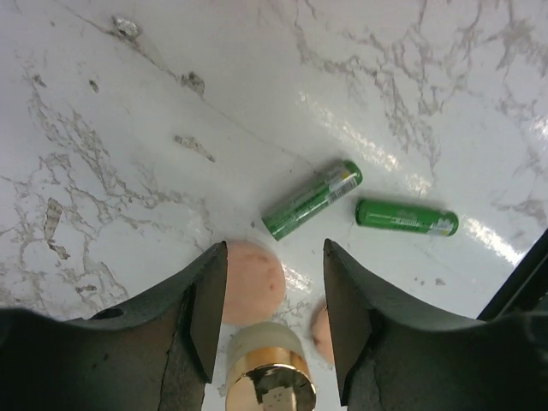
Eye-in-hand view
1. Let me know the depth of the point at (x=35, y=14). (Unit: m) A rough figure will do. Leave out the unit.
0.18
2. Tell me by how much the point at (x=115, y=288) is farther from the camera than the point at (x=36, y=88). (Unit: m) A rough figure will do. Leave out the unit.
0.03
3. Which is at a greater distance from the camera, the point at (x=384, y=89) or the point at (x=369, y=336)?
point at (x=384, y=89)
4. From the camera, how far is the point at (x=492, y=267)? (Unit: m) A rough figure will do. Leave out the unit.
0.26
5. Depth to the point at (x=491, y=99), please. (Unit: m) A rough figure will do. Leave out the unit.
0.23
